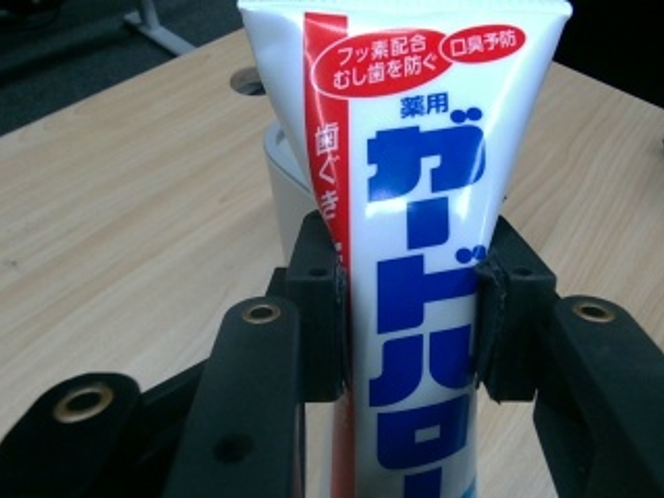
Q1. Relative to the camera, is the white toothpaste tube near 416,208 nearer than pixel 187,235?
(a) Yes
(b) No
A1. a

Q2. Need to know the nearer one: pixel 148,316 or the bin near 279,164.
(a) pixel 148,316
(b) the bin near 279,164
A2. b

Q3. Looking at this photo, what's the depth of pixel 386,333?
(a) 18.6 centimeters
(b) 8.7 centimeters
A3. b

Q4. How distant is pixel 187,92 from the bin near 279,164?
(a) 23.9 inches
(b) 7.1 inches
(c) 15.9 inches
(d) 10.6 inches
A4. d

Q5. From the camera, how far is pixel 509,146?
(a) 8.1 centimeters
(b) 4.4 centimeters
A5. a

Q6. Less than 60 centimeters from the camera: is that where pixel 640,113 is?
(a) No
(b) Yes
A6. b

